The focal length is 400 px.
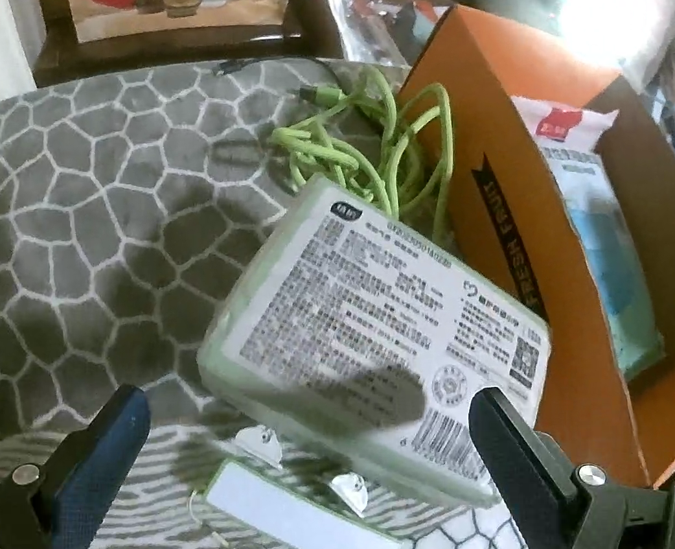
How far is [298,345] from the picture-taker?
0.125 m

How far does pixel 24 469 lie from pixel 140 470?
116 millimetres

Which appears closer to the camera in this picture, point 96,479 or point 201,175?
point 96,479

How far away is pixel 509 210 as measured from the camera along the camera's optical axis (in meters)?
0.200

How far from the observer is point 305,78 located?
0.266m

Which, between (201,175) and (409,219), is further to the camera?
(409,219)

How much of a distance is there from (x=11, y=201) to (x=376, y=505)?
10.68 inches

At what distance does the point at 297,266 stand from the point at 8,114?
246 mm

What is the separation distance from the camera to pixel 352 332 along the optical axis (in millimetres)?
131

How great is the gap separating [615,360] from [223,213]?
0.694ft

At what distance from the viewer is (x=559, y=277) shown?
17.2cm

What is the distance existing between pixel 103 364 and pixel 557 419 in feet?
0.772

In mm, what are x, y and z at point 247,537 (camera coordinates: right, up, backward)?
(-42, -128, -160)

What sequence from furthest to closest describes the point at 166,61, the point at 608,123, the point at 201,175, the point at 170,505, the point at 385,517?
the point at 166,61 → the point at 608,123 → the point at 201,175 → the point at 385,517 → the point at 170,505

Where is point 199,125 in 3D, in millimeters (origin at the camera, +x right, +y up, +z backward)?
(-85, 94, -229)

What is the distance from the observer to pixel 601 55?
451 mm

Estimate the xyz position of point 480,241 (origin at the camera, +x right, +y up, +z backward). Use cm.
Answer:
(8.6, 2.0, -23.0)

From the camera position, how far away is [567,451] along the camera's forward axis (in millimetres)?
173

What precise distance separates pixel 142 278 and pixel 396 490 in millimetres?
168

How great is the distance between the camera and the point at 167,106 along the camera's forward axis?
22.6cm

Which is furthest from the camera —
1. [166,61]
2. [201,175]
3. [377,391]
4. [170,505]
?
[166,61]

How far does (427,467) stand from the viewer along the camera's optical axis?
0.125 meters

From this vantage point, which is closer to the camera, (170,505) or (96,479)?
(96,479)
